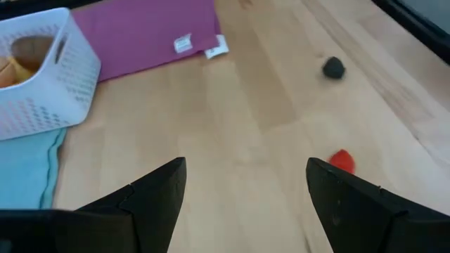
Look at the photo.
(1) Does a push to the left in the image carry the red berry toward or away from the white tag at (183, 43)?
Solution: toward
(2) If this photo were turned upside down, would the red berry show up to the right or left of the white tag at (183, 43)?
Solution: left
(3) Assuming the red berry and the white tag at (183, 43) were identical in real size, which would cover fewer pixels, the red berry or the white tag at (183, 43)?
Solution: the white tag
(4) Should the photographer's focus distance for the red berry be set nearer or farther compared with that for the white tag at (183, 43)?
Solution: nearer
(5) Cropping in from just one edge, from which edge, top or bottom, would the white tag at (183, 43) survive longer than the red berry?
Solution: bottom
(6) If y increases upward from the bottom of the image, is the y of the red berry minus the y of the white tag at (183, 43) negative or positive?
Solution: negative
